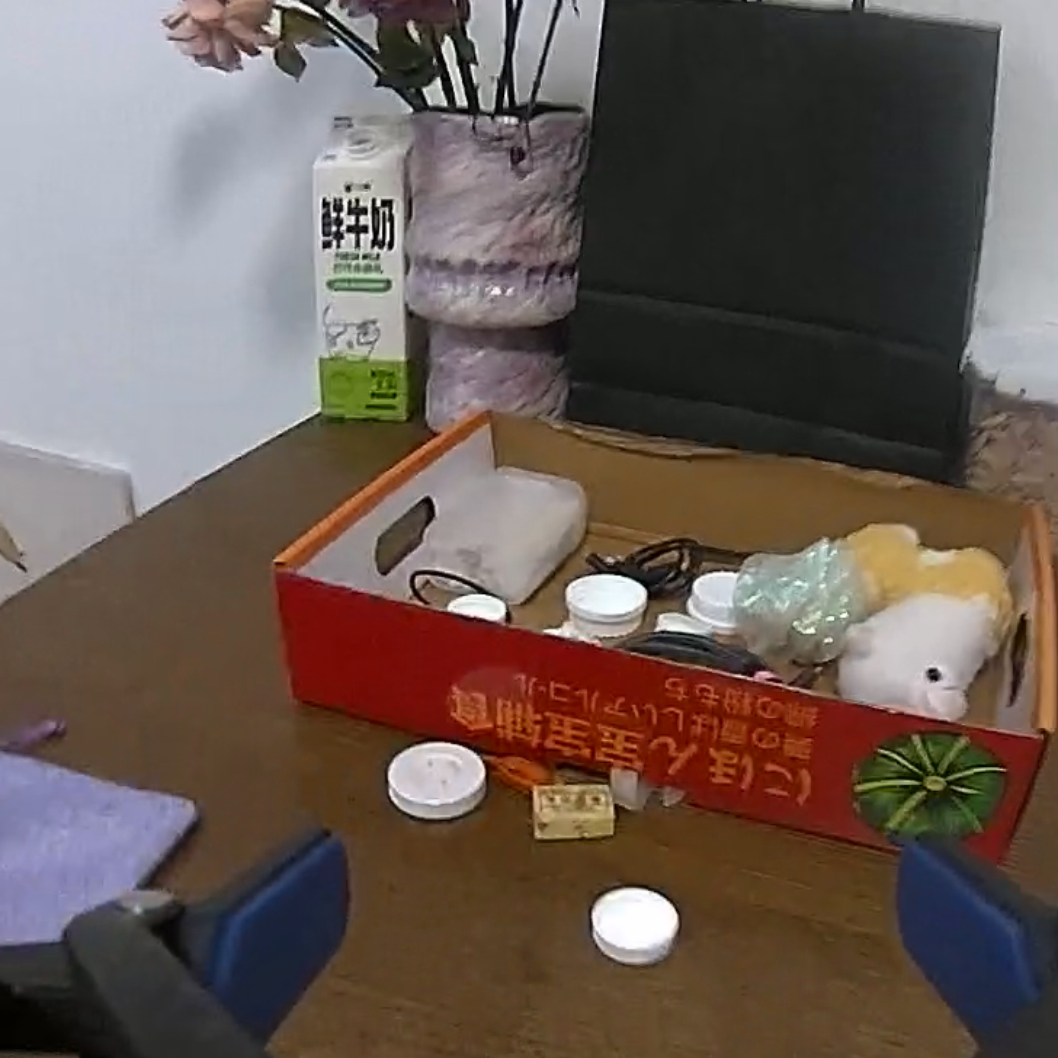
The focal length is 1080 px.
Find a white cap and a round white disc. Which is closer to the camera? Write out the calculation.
White cap: at (632, 922), depth ≈ 37.1 cm
Round white disc: at (432, 784), depth ≈ 43.3 cm
Compare the depths: 37.1 < 43.3
Answer: white cap
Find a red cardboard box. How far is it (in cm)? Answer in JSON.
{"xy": [625, 696], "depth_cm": 42.1}
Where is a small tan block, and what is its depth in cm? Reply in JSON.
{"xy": [573, 811], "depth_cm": 42.1}
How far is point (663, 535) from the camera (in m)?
0.641
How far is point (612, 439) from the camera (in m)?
0.624
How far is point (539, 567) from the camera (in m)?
0.576
